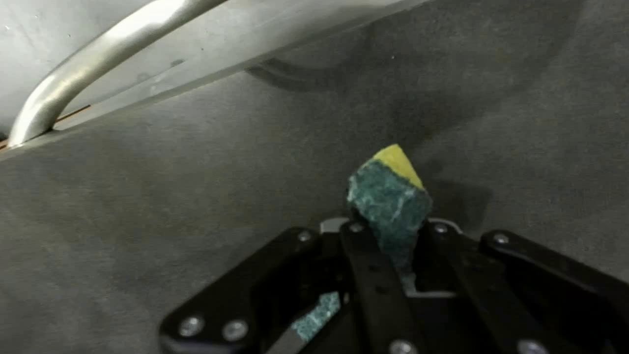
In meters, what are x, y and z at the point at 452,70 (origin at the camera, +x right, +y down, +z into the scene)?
(0.064, -0.049, 0.167)

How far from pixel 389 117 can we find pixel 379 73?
0.023 meters

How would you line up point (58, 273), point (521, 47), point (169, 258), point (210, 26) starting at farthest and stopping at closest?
point (210, 26), point (58, 273), point (169, 258), point (521, 47)

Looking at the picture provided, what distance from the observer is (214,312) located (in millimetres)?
86

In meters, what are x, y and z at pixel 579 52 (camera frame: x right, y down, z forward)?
(0.115, -0.054, 0.157)

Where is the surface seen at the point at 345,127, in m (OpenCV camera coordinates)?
(0.016, -0.026, 0.187)

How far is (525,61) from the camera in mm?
161

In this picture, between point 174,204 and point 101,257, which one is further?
point 101,257

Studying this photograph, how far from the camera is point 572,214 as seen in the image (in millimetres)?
195

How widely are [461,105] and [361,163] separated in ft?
0.188

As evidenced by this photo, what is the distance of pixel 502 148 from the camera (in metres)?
0.182

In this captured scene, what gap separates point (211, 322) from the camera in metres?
0.083

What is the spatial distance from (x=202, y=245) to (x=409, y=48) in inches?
6.84

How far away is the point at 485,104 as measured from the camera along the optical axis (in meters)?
0.172

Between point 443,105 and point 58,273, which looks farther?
point 58,273

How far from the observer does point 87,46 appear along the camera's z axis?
0.271 meters

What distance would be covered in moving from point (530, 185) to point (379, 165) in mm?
103

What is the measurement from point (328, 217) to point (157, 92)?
4.70 inches

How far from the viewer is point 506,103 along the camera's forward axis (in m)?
0.171

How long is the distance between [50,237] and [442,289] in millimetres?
267

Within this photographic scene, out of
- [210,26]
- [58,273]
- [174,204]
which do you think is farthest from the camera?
[210,26]

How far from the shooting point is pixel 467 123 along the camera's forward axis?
0.584 feet
